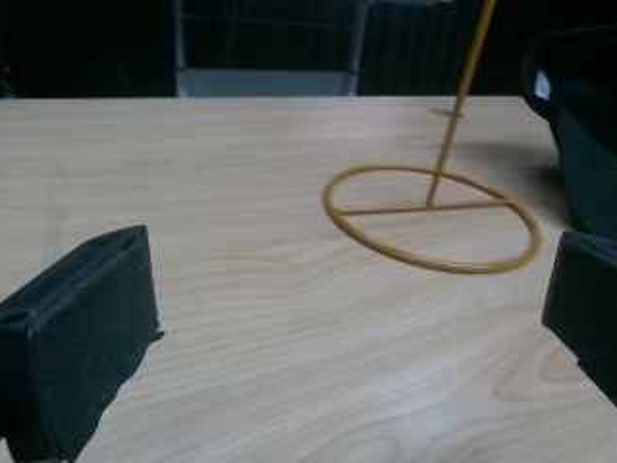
Does the surface at (436, 282) sit beyond the 11 centimeters mark from the camera? Answer yes or no.
Answer:
yes
Does the surface at (602, 87) sit beyond the 70 centimeters mark from the camera? Answer yes or no.
Answer:
no
Does the surface at (141, 107) sit beyond the 30 centimeters mark from the camera? Answer yes or no.
Answer:
yes
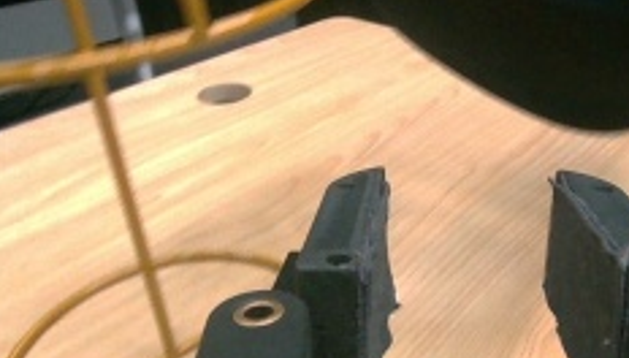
Does the surface at (391, 256) sit beyond the 30 centimeters mark from the camera? Answer yes or no.
Answer:
yes
Does the surface at (313, 294) sit beyond the 4 centimeters mark from the camera? Answer yes or no.
Answer:
yes
Does the surface at (595, 139) sit beyond the 20 centimeters mark from the camera? Answer yes or no.
Answer:
yes
